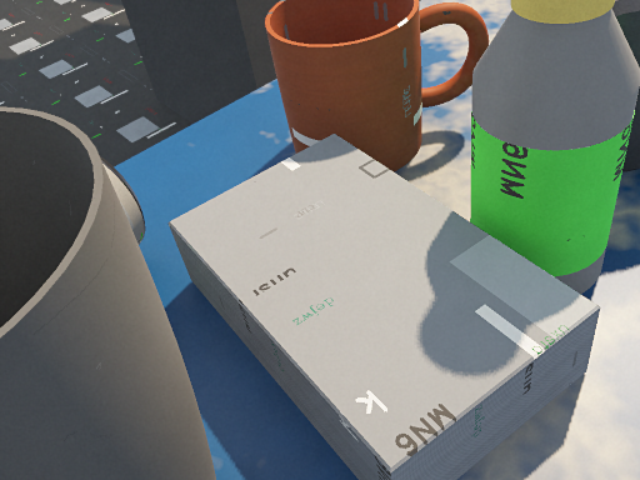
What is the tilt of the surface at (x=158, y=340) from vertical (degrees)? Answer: 2°
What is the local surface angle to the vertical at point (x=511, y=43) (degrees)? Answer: 29°
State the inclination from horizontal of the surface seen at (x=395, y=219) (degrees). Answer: 0°
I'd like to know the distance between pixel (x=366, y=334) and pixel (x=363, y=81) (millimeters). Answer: 127mm
